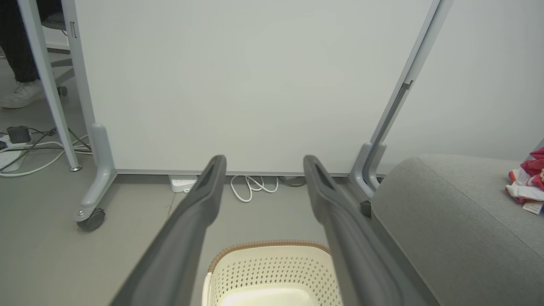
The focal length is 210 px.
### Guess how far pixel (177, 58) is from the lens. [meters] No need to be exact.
0.56m, roughly.

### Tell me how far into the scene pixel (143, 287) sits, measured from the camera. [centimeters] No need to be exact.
Estimated at 5cm.

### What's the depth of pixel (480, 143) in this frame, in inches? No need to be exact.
About 39in from the camera.

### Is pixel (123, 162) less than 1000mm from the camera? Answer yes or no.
yes

